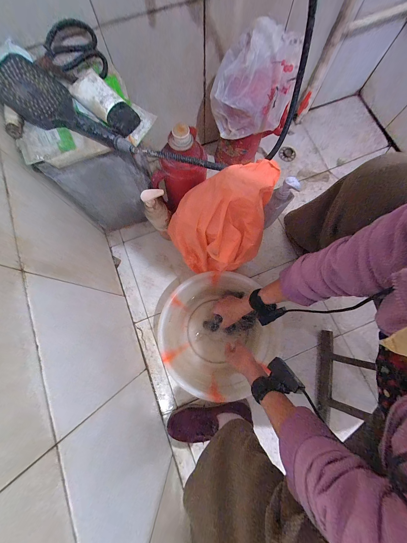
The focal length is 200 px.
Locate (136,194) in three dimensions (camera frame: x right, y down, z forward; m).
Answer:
(-0.198, -0.228, 0.597)

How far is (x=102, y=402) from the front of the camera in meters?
0.504

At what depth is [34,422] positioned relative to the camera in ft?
0.802

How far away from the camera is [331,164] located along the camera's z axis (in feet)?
2.642

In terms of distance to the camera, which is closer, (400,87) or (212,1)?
(212,1)

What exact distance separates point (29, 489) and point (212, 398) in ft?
1.278

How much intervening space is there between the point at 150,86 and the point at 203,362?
839 mm

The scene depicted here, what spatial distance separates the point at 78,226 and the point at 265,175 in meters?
0.498

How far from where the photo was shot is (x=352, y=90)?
0.899m

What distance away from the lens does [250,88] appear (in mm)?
499

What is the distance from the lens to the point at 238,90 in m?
0.502

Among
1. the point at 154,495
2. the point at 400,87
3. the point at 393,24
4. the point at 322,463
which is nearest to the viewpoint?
the point at 322,463

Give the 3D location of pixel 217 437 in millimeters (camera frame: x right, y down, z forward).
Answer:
(32, 374, 454)

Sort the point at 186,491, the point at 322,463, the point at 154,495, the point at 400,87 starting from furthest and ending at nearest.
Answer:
the point at 400,87 > the point at 154,495 > the point at 186,491 > the point at 322,463

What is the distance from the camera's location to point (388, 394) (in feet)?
1.006

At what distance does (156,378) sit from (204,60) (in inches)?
37.56

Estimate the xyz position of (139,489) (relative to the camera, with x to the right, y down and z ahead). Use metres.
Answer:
(-0.145, 0.494, 0.458)

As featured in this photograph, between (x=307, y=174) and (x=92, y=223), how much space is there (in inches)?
32.30

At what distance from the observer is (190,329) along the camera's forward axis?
669 mm

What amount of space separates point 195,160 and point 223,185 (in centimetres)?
7.6

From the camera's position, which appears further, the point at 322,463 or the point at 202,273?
the point at 202,273

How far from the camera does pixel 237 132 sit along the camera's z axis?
612 millimetres

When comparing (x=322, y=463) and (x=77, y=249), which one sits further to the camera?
(x=77, y=249)
